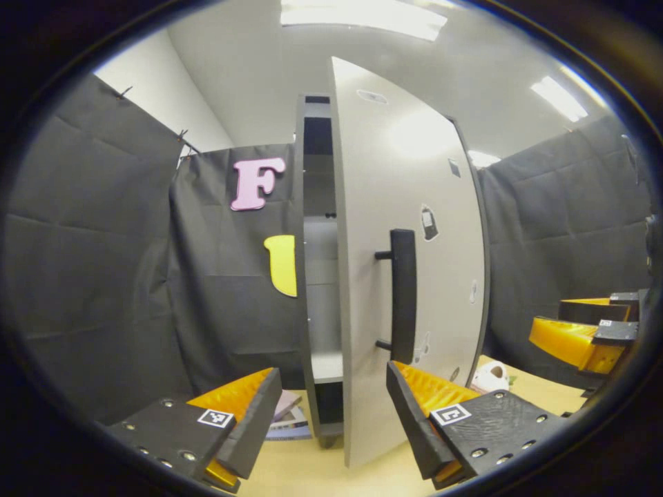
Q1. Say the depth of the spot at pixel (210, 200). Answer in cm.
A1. I'd estimate 96 centimetres.

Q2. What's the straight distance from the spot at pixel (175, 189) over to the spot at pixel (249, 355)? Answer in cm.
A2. About 104 centimetres apart.

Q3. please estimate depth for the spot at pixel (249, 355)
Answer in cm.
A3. The spot at pixel (249, 355) sits about 89 centimetres away.

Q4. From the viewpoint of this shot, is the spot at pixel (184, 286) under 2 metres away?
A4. Yes

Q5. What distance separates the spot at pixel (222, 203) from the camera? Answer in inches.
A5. Looks like 38 inches.

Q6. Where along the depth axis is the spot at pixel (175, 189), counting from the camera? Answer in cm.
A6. Somewhere near 93 centimetres.

